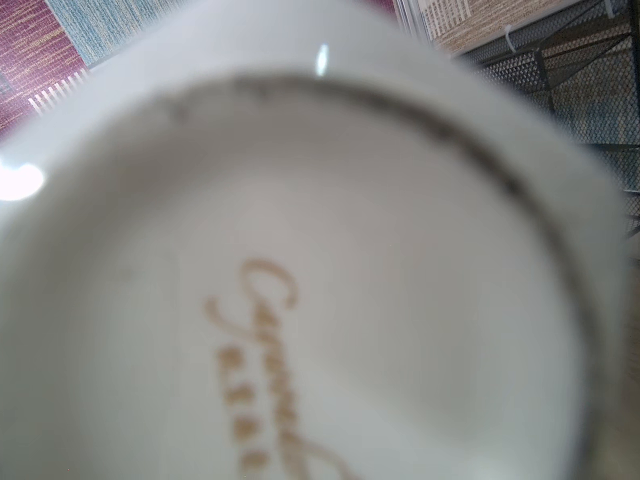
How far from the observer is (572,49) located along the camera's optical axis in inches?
14.99

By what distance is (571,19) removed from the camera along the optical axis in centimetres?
37.5

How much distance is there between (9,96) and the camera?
1.680 feet

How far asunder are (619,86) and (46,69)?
3.243 ft

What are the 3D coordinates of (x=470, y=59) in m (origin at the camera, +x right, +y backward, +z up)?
(0.292, -0.538, 0.331)

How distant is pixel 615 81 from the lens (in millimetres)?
396

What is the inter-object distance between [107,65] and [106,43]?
0.04 meters

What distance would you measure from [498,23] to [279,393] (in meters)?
0.65

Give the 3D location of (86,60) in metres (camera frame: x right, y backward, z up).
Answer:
(-0.482, -0.527, 0.348)

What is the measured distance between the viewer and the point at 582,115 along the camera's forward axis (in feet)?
1.49

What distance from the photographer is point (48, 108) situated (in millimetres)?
534

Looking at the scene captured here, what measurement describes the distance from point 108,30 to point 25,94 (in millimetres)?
211

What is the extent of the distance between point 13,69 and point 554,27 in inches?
37.34

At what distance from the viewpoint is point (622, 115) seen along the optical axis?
41.1 cm

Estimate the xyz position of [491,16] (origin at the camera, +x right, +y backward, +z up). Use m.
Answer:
(0.304, -0.490, 0.371)

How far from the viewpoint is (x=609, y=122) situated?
1.402 feet

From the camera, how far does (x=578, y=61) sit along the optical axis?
1.199 ft
